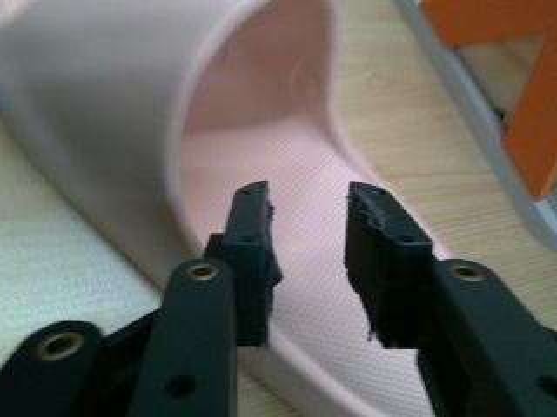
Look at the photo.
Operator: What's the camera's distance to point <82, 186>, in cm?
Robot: 12.8
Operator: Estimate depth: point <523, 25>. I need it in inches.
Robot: 7.6
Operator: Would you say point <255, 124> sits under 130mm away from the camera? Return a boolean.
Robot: false
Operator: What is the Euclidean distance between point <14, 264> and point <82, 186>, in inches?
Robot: 1.4
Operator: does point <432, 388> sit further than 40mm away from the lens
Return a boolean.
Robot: true
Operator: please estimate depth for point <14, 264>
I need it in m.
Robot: 0.128
